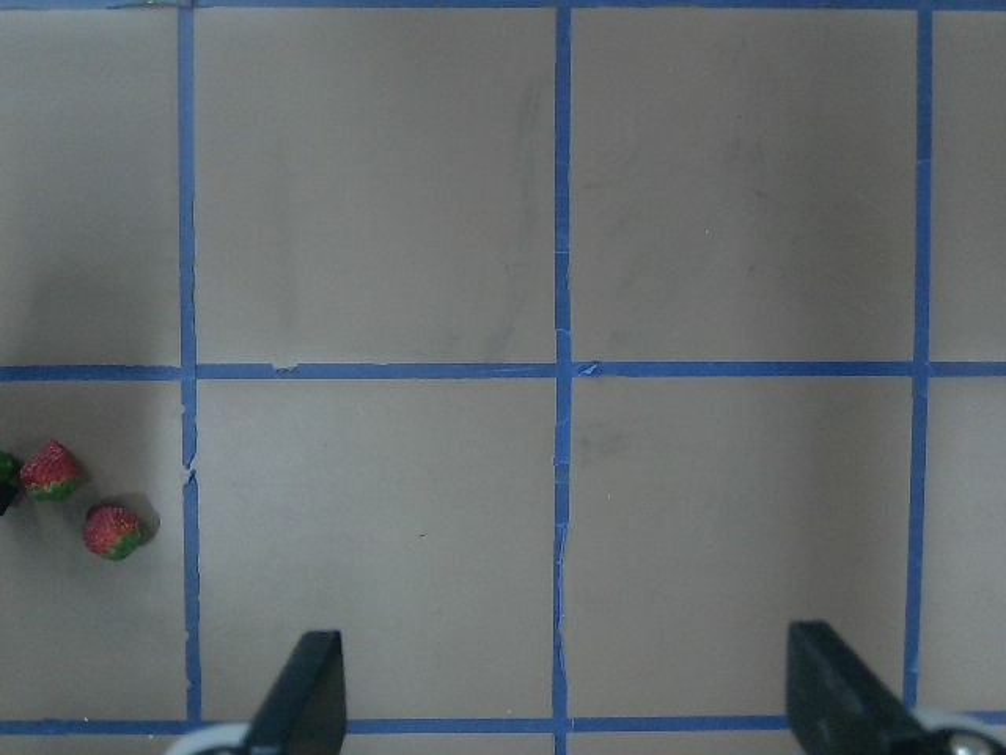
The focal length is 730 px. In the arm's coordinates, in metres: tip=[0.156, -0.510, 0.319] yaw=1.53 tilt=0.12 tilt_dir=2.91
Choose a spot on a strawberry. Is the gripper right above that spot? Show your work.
Strawberry: pixel (51, 475)
Where the gripper would land: (518, 477)
Error right in the image ≈ -0.289 m
Error up in the image ≈ 0.012 m
Image right, in the arm's axes = (cos(yaw), sin(yaw)) = (cos(1.53), sin(1.53)) = (0.041, 0.999)
Image up, in the arm's axes = (-sin(yaw), cos(yaw)) = (-0.999, 0.041)
Move = error right × image right + error up × image up = -0.289 × (0.041, 0.999) + 0.012 × (-0.999, 0.041) = (-0.024, -0.288) m
Goal = tip + move = (0.156, -0.510) + (-0.024, -0.288) = (0.132, -0.798) m
Distance to move = √((-0.024)² + (-0.288)²) = 0.289 m
Lined up (within 0.02 m)? 0.289 ≥ 0.02, so no
